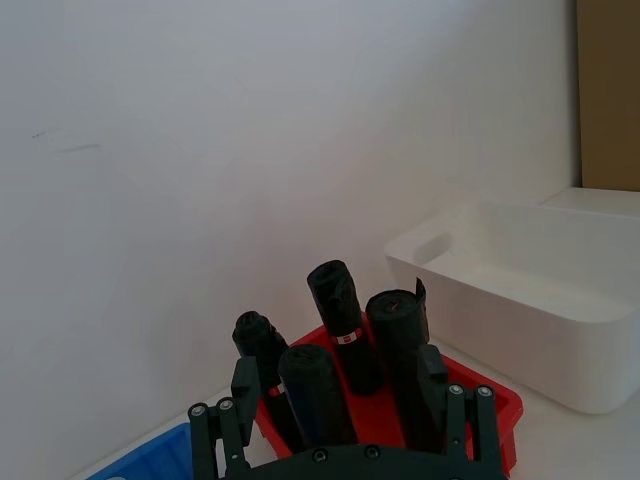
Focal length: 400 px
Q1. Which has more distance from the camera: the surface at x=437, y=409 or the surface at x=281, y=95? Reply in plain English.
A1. The surface at x=281, y=95 is more distant.

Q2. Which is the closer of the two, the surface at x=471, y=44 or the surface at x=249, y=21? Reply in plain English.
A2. Should be the surface at x=249, y=21.

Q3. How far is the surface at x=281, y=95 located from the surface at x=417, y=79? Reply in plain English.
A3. Just about 9.0 in.

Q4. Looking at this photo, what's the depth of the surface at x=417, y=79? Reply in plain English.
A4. The depth is 23.6 in.

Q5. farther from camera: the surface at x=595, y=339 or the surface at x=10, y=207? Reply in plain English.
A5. the surface at x=10, y=207

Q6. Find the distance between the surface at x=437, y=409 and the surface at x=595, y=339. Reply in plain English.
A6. Close to 9.1 in.

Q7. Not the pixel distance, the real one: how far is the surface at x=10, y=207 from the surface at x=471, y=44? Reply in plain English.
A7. 26.4 in

